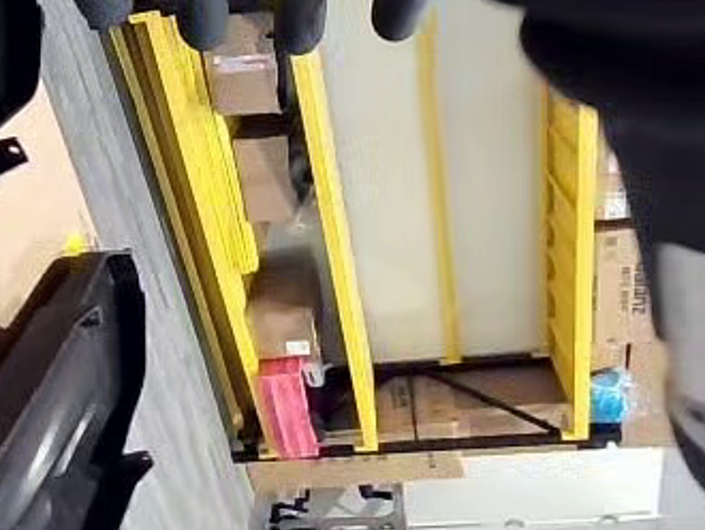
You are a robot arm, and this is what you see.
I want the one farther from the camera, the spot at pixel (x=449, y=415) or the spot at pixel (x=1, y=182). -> the spot at pixel (x=449, y=415)
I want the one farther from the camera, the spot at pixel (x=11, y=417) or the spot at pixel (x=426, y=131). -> the spot at pixel (x=426, y=131)
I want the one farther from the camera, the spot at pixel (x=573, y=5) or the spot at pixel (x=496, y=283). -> the spot at pixel (x=496, y=283)
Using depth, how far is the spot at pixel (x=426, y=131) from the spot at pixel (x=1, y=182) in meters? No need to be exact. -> 1.9 m
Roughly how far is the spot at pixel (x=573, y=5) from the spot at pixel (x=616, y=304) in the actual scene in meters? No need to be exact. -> 2.2 m
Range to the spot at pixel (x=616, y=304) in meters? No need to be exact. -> 2.1 m
